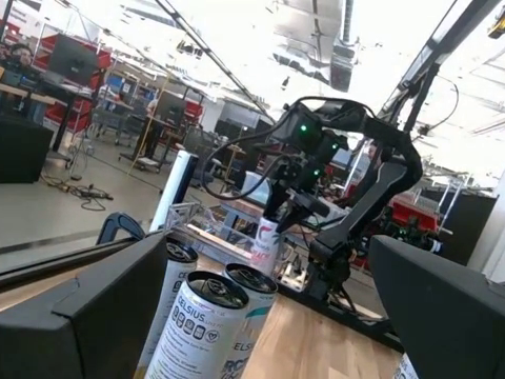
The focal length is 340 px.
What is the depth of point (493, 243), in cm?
353.2
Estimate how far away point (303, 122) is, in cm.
58.9
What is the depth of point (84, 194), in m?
3.822
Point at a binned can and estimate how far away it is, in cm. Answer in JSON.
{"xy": [208, 314], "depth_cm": 25.5}
